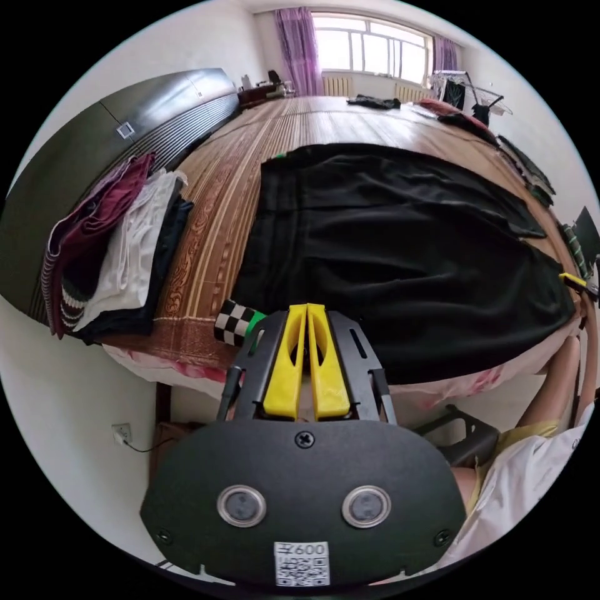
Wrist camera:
Operator: Tell me the distance between the camera and the surface at (x=218, y=312).
a) 45.7 centimeters
b) 96.0 centimeters
c) 10.4 centimeters
d) 21.8 centimeters
Robot: d
Operator: How far does the camera sit from the surface at (x=282, y=190)?
a) 26.2 centimeters
b) 12.6 centimeters
c) 37.8 centimeters
d) 18.1 centimeters
Robot: a
Operator: Estimate the camera's range to the surface at (x=204, y=273).
a) 16.3 centimeters
b) 24.1 centimeters
Robot: b
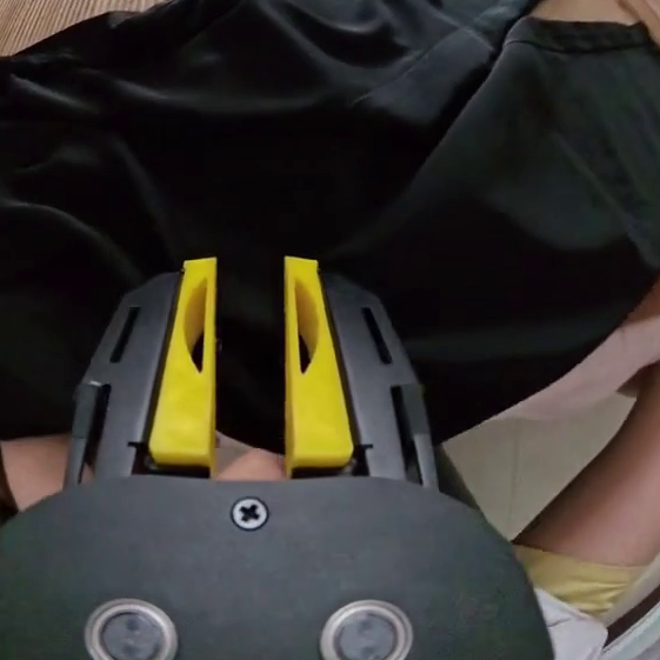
Operator: Tell me the distance between the camera and the surface at (x=360, y=235).
a) 18.0 centimeters
b) 25.7 centimeters
Robot: a
Operator: How far does the camera sit from the surface at (x=481, y=245)?
a) 18.3 centimeters
b) 2.7 centimeters
c) 9.7 centimeters
d) 5.1 centimeters
Robot: a
Operator: Estimate the camera's range to the surface at (x=32, y=417).
a) 15.1 centimeters
b) 7.0 centimeters
c) 3.2 centimeters
d) 1.5 centimeters
Robot: a
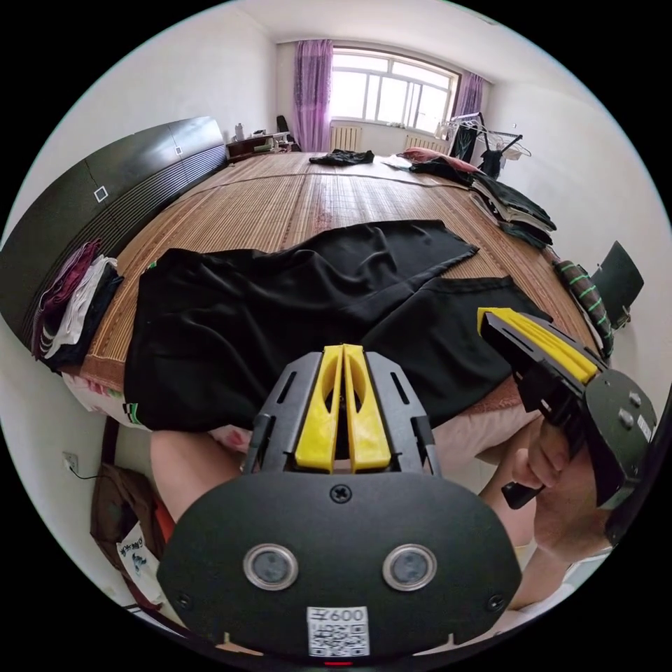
Operator: Tell me the distance between the camera and the surface at (x=263, y=246).
a) 199.5 centimeters
b) 42.9 centimeters
c) 92.5 centimeters
Robot: b
Operator: How far does the camera sit from the surface at (x=308, y=257)?
a) 35.6 centimeters
b) 25.0 centimeters
Robot: a
Operator: Estimate the camera's range to the surface at (x=309, y=252).
a) 17.0 centimeters
b) 36.2 centimeters
Robot: b
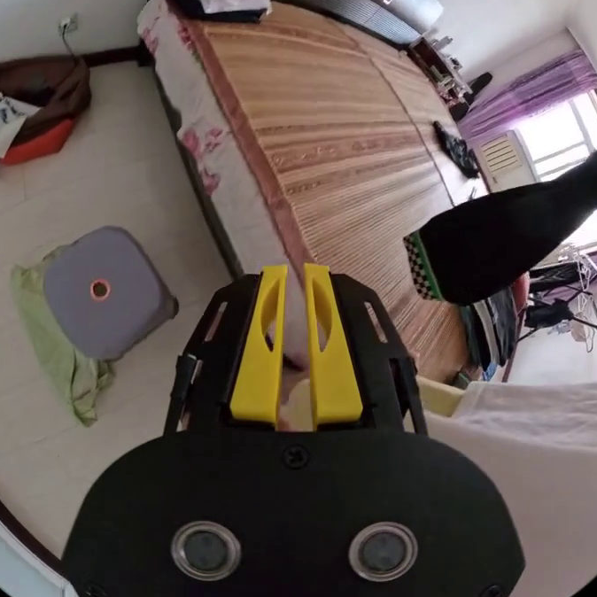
Operator: Tell me the distance between the camera and the surface at (x=141, y=256).
a) 118.4 centimeters
b) 60.4 centimeters
Robot: b
Operator: How far does the camera sit from the surface at (x=182, y=337)?
a) 184.6 centimeters
b) 93.0 centimeters
c) 131.0 centimeters
Robot: b
Operator: Estimate the camera's range to the surface at (x=326, y=249).
a) 38.9 centimeters
b) 23.7 centimeters
c) 14.5 centimeters
d) 63.7 centimeters
Robot: d
